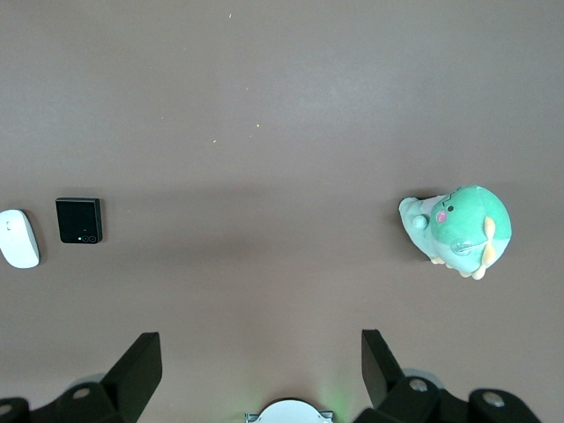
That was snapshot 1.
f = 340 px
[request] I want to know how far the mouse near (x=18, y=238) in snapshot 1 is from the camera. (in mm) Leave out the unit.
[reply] 615
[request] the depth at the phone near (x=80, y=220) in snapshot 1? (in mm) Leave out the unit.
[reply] 612
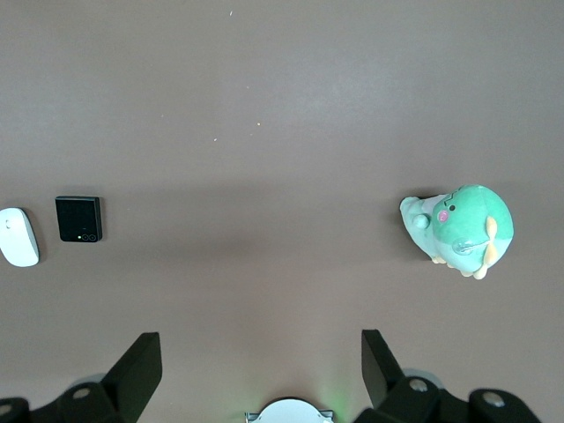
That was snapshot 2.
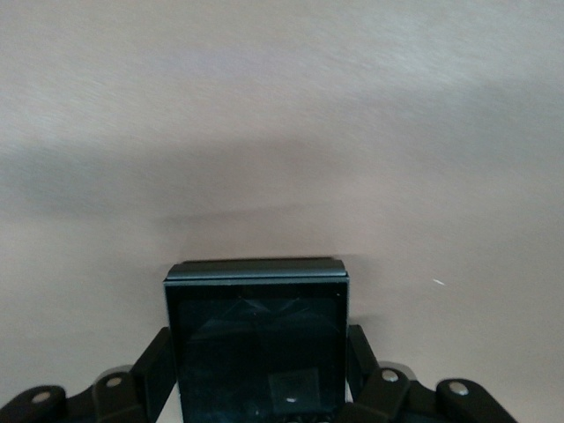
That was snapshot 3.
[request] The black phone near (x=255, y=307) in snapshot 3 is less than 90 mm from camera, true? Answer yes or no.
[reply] No
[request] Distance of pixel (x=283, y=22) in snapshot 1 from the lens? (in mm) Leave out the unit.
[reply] 551
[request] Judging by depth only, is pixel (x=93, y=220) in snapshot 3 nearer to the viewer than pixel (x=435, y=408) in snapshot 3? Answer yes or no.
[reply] No
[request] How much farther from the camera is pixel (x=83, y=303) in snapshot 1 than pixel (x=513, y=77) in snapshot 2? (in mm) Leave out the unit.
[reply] 102
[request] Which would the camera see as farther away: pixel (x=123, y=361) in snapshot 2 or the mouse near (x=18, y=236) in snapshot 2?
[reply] mouse near (x=18, y=236) in snapshot 2
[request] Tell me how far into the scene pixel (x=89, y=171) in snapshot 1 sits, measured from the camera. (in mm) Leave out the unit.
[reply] 608
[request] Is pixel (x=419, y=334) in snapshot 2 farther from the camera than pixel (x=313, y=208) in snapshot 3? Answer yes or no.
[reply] Yes
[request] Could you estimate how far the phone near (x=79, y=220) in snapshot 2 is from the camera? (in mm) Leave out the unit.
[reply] 610
